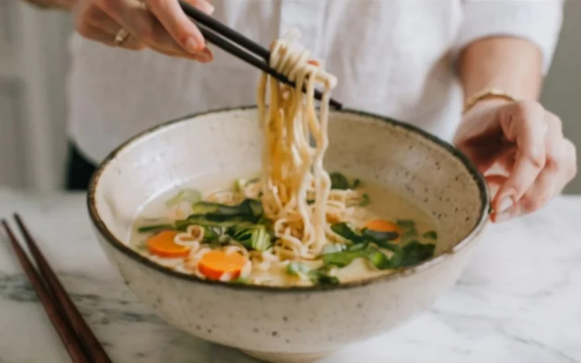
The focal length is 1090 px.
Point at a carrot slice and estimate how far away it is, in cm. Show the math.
Pixel: (221, 264)
Edges: (198, 265), (245, 264)
Apparent size = sqrt((245 - 198)^2 + (265 - 264)^2) = 47 px
Physical size ≈ 2.9 cm
Distance from the camera = focal length * physical size / apparent size = 1090 * 2.9 / 47 = 67.3 cm
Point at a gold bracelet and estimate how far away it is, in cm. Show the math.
Pixel: (486, 96)
Edges: (466, 102), (513, 97)
Apparent size = sqrt((513 - 466)^2 + (102 - 97)^2) = 47 px
Physical size ≈ 3.5 cm
Distance from the camera = focal length * physical size / apparent size = 1090 * 3.5 / 47 = 81.2 cm
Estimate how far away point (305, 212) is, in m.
0.73
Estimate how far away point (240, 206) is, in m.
0.75
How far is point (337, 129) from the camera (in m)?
0.80
